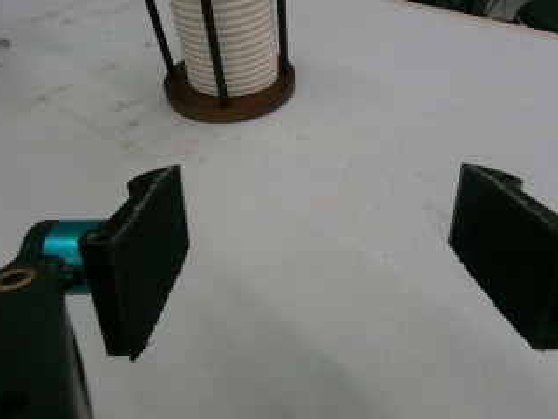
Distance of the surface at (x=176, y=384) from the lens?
That's 155 mm.
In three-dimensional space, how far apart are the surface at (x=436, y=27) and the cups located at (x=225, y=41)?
The distance is about 251 mm.
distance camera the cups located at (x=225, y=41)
Roughly 256 mm.
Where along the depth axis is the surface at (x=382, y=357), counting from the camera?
I'd estimate 159 mm.
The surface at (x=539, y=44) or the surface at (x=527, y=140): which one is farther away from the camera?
That would be the surface at (x=539, y=44).
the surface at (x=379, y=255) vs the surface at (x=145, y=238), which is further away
The surface at (x=379, y=255) is more distant.
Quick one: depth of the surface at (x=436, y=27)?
Roughly 387 mm from the viewpoint.
